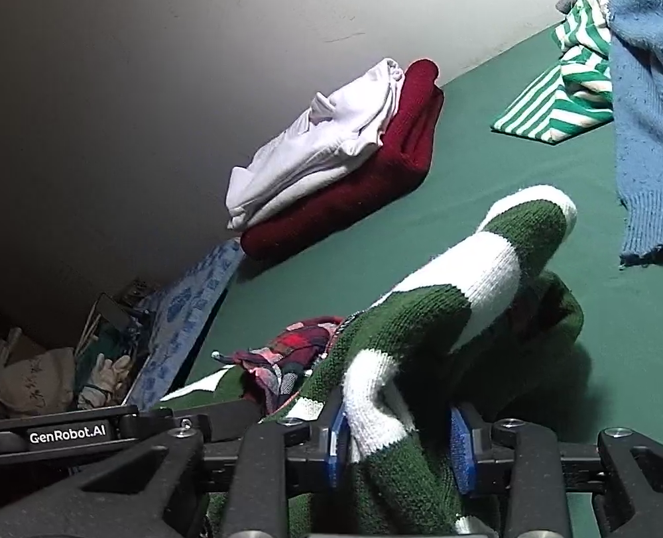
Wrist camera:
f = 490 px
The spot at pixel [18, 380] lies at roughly one hundred sixteen centimetres from the camera.
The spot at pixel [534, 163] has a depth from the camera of thirty-six centimetres.
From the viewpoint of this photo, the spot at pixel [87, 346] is one hundred eighteen centimetres away.
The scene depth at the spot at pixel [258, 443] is nine centimetres.
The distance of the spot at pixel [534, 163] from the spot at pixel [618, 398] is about twenty-two centimetres.
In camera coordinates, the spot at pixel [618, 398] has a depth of twenty centimetres.
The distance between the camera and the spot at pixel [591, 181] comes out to thirty centimetres.
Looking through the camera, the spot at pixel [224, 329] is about sixty-two centimetres away.
